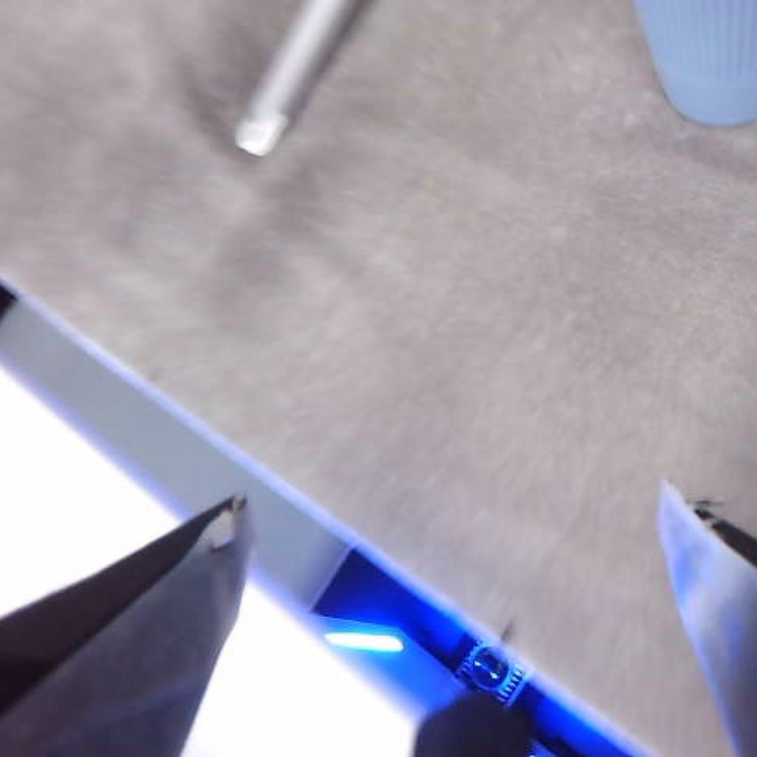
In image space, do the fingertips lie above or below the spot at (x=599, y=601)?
above

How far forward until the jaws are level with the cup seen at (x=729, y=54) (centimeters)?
15.2 centimeters

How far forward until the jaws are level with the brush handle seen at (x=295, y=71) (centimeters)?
29.8 centimeters

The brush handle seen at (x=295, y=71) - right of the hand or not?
no

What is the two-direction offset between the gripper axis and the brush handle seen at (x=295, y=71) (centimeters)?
8.8 centimeters to the left / 8.6 centimeters up

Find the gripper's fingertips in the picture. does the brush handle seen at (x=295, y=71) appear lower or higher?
higher

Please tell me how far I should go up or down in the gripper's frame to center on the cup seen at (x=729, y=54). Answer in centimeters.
8.7 centimeters up

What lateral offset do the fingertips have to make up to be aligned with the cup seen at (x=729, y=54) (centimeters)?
9.2 centimeters to the right

